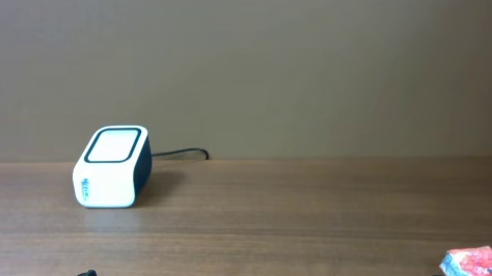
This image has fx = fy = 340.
1. Does hugging the left side of the frame give more or less clearance from the white barcode scanner than hugging the right side?
less
2. Turning the picture 90 degrees anticlockwise into portrait, which half would hold the white barcode scanner, the bottom or top?
bottom
